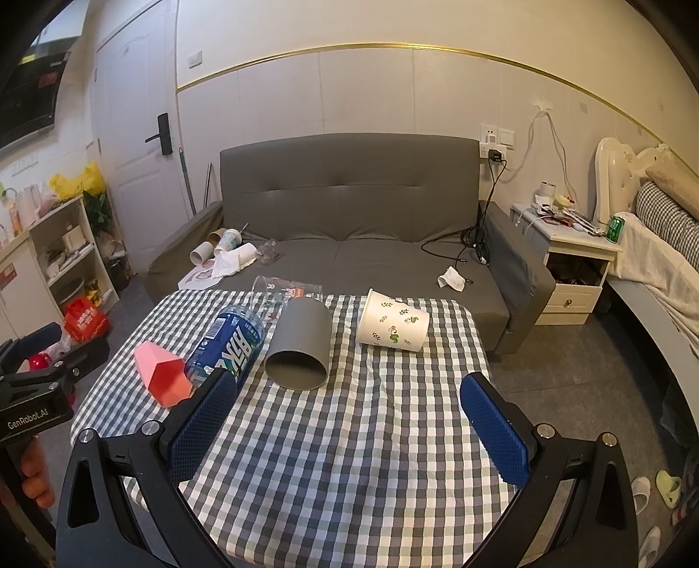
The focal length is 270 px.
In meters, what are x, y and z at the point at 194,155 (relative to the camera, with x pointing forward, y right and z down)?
(1.125, -0.829, -0.733)

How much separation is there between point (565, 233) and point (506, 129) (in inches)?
20.54

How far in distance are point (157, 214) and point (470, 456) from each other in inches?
74.16

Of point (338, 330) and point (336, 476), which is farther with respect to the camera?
point (338, 330)

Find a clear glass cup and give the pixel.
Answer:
(285, 293)

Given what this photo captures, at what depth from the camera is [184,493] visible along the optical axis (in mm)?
179

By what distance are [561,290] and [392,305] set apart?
1069 mm

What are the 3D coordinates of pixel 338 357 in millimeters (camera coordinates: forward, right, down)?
(335, -14, 81)

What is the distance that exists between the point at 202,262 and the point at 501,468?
1.173 metres

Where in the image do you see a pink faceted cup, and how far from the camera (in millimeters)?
(164,376), 252 millimeters

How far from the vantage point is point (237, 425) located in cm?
25.7

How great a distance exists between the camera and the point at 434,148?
3.040 feet

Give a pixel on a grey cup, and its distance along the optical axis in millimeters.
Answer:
(298,349), 265 millimeters

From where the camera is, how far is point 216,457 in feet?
0.726

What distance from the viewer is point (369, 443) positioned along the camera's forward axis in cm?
23.9

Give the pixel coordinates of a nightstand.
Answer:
(567,258)

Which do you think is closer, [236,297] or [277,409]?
[277,409]

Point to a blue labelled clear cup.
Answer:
[229, 345]

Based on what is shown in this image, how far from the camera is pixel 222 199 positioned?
114.2 cm

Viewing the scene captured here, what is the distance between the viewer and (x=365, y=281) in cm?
85.8

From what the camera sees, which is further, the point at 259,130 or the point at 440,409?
the point at 259,130

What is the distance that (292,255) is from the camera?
1026 millimetres
